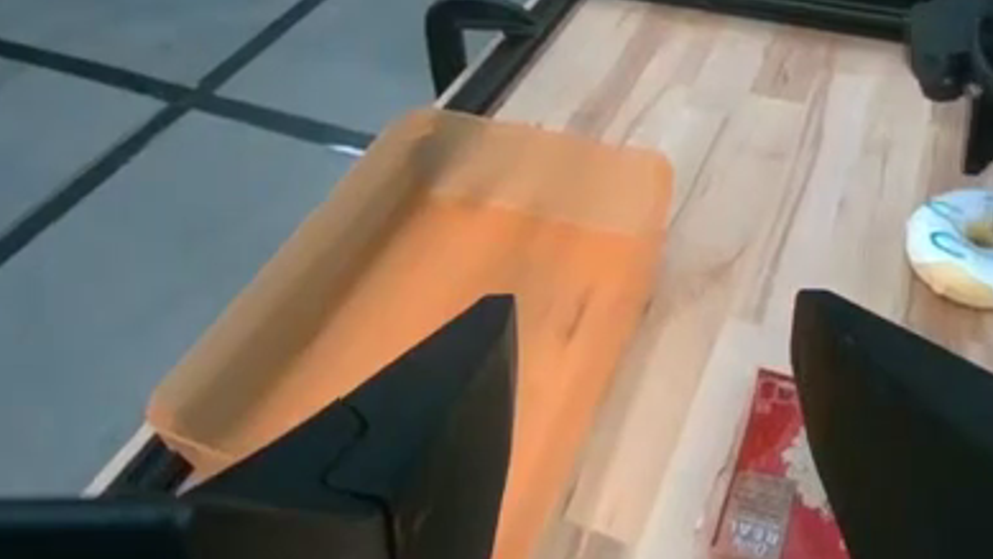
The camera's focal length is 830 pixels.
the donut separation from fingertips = 41.1 cm
